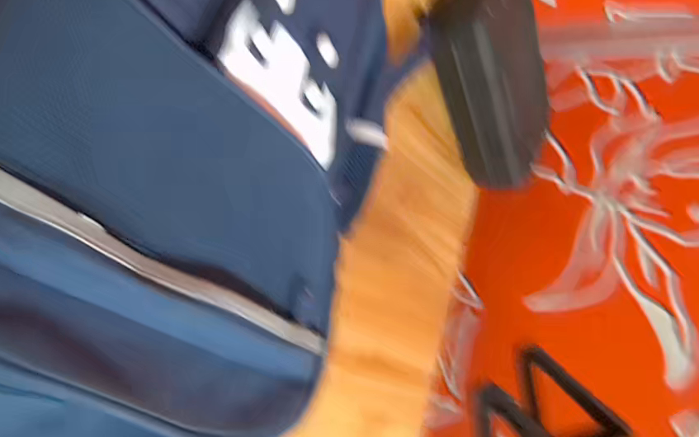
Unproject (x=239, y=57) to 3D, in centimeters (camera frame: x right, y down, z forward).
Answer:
(-6.3, -8.6, 30.3)

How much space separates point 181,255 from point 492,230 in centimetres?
64.9

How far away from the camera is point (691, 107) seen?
2.464ft

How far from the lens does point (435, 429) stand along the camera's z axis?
817mm

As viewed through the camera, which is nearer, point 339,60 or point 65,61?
point 65,61

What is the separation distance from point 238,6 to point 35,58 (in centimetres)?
13.4

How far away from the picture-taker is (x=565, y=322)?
2.510 feet

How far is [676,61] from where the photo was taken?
77.2 cm

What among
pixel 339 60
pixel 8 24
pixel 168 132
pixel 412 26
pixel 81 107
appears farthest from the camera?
pixel 412 26

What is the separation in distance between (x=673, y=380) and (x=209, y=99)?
638 millimetres

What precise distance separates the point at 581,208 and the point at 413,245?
0.267 metres

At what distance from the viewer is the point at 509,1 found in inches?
24.27

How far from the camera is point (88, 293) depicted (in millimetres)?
205

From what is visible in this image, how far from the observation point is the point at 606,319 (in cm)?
74.5

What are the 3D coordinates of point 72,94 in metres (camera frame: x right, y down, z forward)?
(-0.116, -0.049, 0.213)

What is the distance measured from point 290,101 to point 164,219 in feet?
0.425

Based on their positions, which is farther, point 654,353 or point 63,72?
point 654,353

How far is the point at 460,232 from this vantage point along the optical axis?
753 mm

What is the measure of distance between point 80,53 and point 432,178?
501 millimetres

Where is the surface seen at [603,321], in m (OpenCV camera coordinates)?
(0.297, 0.110, 0.745)

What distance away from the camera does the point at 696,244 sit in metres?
0.716

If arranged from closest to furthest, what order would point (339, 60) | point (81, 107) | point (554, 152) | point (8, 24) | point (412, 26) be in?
point (8, 24) < point (81, 107) < point (339, 60) < point (412, 26) < point (554, 152)
